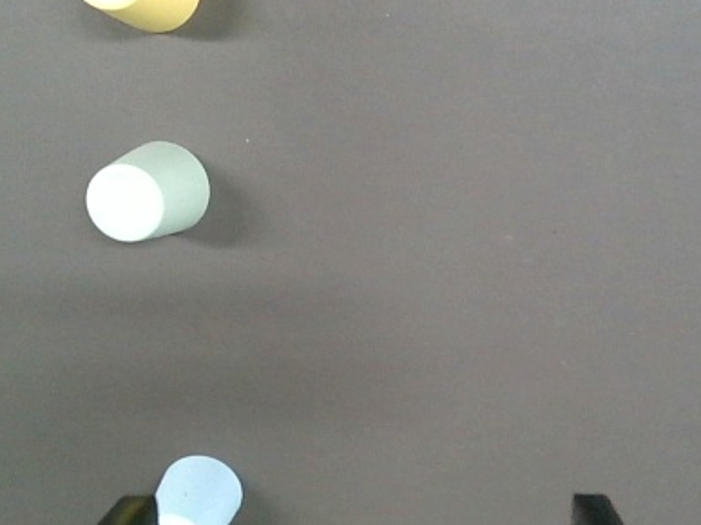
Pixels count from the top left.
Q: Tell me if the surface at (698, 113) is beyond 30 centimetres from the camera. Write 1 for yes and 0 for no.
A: 1
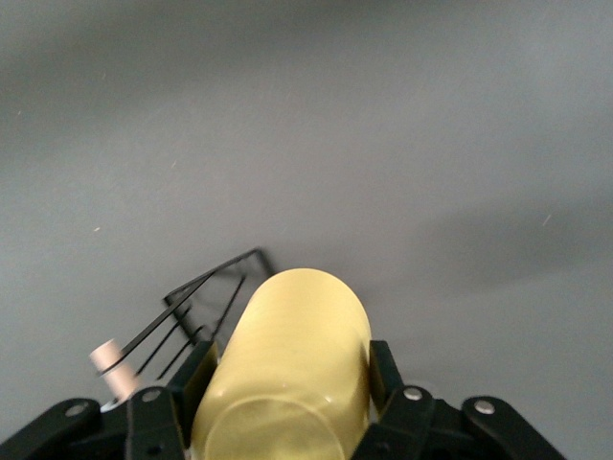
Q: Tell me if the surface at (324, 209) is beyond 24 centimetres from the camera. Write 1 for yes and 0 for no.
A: 1
